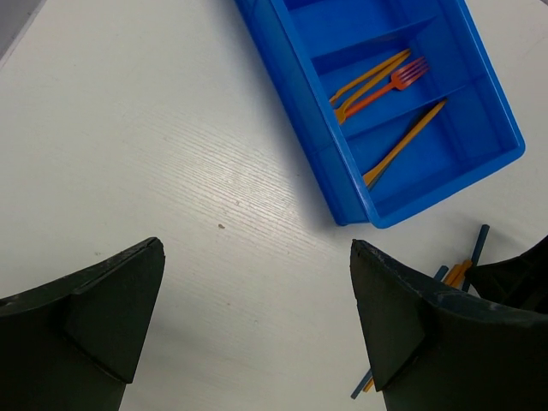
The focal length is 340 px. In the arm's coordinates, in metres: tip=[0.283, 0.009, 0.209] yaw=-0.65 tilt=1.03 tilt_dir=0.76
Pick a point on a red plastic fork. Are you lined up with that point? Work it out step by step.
Red plastic fork: pixel (394, 84)
Where the gripper would land if lowered straight down: (210, 249)
Offset right in the picture: about 0.210 m
Offset up in the picture: about 0.198 m
Picture right, in the arm's axes = (cos(yaw), sin(yaw)) = (cos(-0.65), sin(-0.65)) = (0.796, -0.605)
Picture up, in the arm's axes = (-sin(yaw), cos(yaw)) = (0.605, 0.796)
Move = offset right * picture right + offset up * picture up = 0.210 * (0.796, -0.605) + 0.198 * (0.605, 0.796) = (0.287, 0.031) m
Target = tip + move = (0.283, 0.009) + (0.287, 0.031) = (0.570, 0.040) m
Distance to move = sqrt(0.287^2 + 0.031^2) = 0.289 m
Lined up (within 0.02 m)? 0.289 >= 0.02, so no
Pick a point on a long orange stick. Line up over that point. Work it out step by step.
Long orange stick: pixel (407, 141)
Where the gripper would land if lowered straight down: (210, 249)
Offset right in the picture: about 0.217 m
Offset up in the picture: about 0.124 m
Picture right, in the arm's axes = (cos(yaw), sin(yaw)) = (cos(-0.65), sin(-0.65)) = (0.796, -0.605)
Picture up, in the arm's axes = (-sin(yaw), cos(yaw)) = (0.605, 0.796)
Move = offset right * picture right + offset up * picture up = 0.217 * (0.796, -0.605) + 0.124 * (0.605, 0.796) = (0.248, -0.033) m
Target = tip + move = (0.283, 0.009) + (0.248, -0.033) = (0.531, -0.024) m
Distance to move = sqrt(0.248^2 + (-0.033)^2) = 0.250 m
Lined up already (within 0.02 m)? 0.250 >= 0.02, so no
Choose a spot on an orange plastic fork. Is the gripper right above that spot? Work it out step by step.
Orange plastic fork: pixel (368, 81)
Where the gripper would land if lowered straight down: (210, 249)
Offset right in the picture: about 0.178 m
Offset up in the picture: about 0.198 m
Picture right, in the arm's axes = (cos(yaw), sin(yaw)) = (cos(-0.65), sin(-0.65)) = (0.796, -0.605)
Picture up, in the arm's axes = (-sin(yaw), cos(yaw)) = (0.605, 0.796)
Move = offset right * picture right + offset up * picture up = 0.178 * (0.796, -0.605) + 0.198 * (0.605, 0.796) = (0.261, 0.050) m
Target = tip + move = (0.283, 0.009) + (0.261, 0.050) = (0.544, 0.059) m
Distance to move = sqrt(0.261^2 + 0.050^2) = 0.266 m
Lined up (within 0.02 m)? 0.266 >= 0.02, so no
